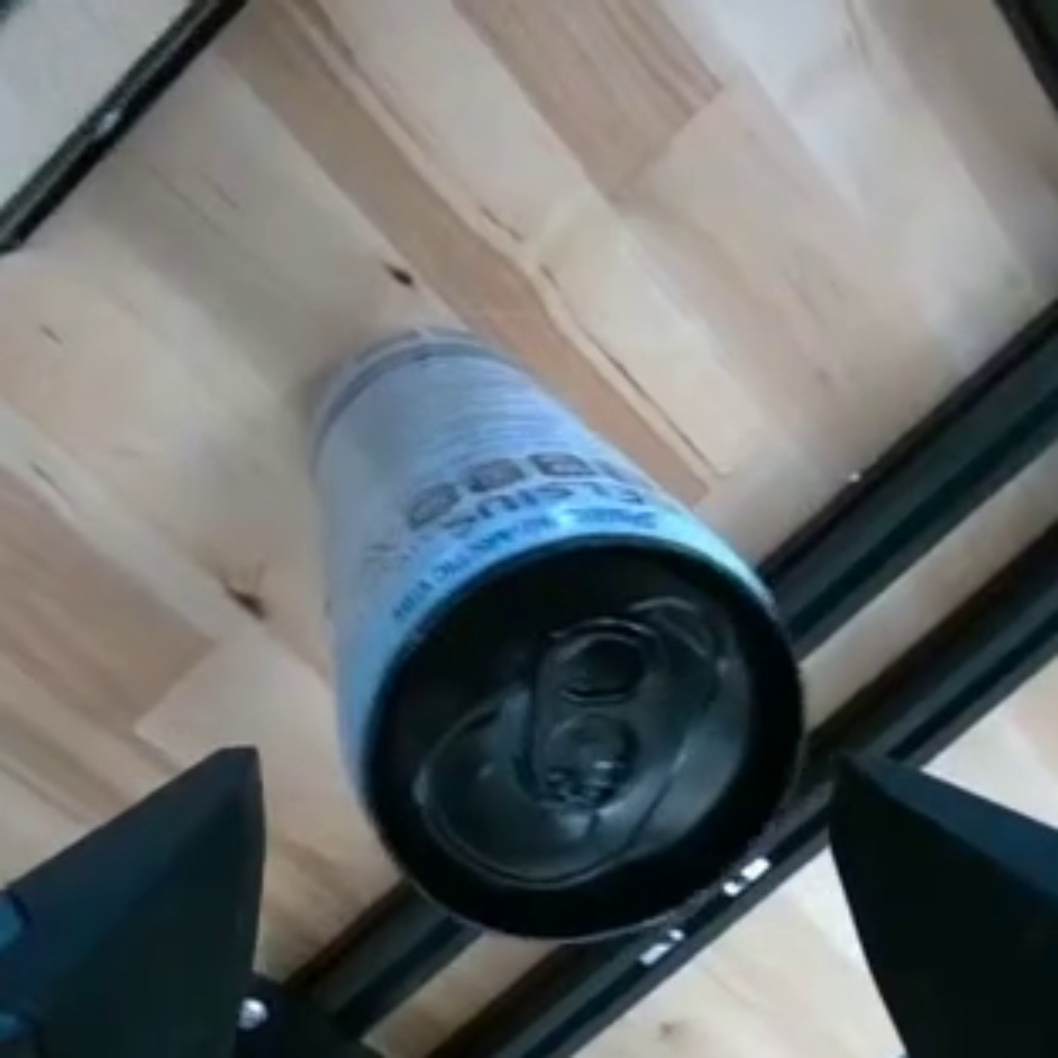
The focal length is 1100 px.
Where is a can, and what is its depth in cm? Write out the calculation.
Pixel: (561, 645)
Edges: (334, 651), (773, 607)
Span in the image = sqrt((773 - 334)^2 + (651 - 607)^2) = 441 px
Physical span ≈ 5.3 cm
Distance = focal length * physical span / span in the image = 1100 * 5.3 / 441 = 13.2 cm
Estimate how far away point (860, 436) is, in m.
0.290
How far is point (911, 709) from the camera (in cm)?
30.6
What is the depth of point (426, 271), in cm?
25.6
